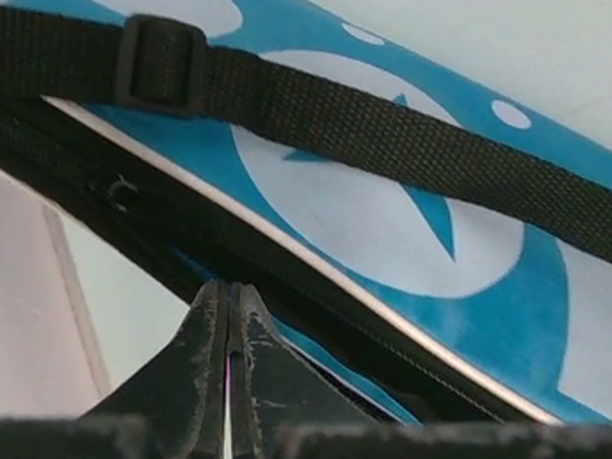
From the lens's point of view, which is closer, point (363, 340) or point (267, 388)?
point (267, 388)

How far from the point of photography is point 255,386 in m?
0.089

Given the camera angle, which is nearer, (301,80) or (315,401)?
(315,401)

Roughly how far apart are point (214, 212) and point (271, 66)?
0.121 feet

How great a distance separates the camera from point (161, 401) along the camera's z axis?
8.4 cm

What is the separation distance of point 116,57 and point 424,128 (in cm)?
7.5

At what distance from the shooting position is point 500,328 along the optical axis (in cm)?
15.9

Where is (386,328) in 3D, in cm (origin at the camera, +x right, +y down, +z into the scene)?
(1.7, 2.1, 15.0)

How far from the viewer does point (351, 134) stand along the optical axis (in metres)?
0.167

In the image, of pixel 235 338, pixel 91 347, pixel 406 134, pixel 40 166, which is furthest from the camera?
pixel 91 347

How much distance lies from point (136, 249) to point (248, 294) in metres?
0.032

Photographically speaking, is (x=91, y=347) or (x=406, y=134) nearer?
(x=406, y=134)

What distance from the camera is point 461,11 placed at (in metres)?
0.324

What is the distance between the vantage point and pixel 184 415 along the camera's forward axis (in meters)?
0.079

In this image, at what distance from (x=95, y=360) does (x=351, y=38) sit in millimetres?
310

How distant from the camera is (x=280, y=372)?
95mm

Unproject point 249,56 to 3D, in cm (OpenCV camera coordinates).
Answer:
(-1.3, -3.9, 15.6)

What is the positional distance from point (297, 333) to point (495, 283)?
49 mm

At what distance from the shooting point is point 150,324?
42.8 cm

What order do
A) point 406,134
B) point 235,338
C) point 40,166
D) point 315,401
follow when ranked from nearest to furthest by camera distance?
1. point 315,401
2. point 235,338
3. point 40,166
4. point 406,134

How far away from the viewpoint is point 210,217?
5.88 inches

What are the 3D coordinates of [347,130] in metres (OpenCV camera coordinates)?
(0.010, -0.024, 0.167)

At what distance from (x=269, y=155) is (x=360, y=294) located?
1.53 inches
